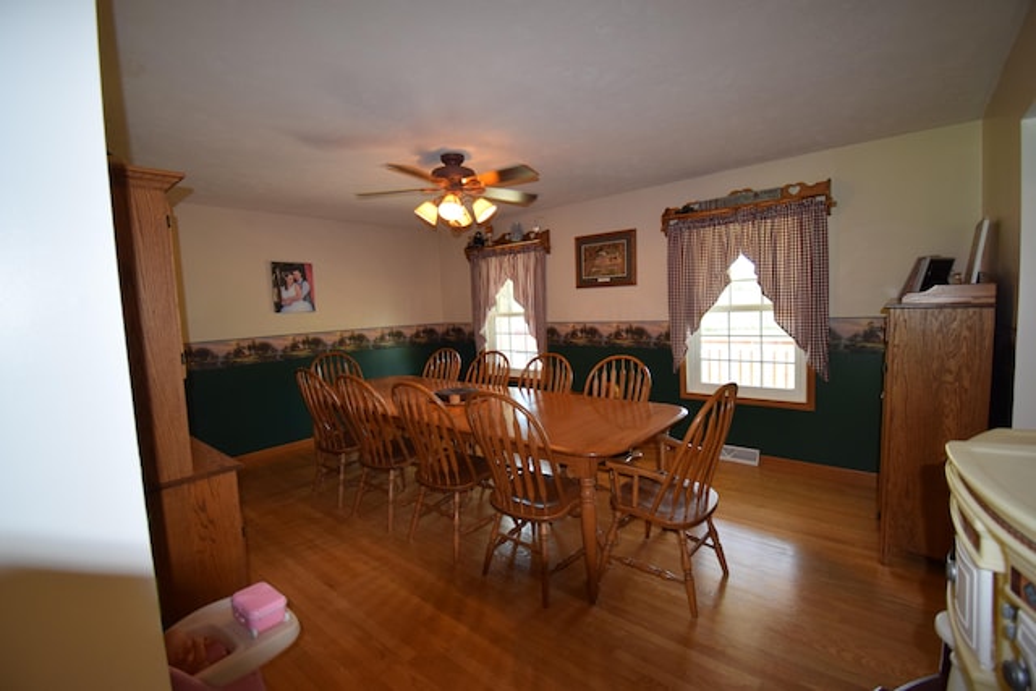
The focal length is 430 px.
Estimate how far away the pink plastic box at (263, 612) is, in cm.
87.2
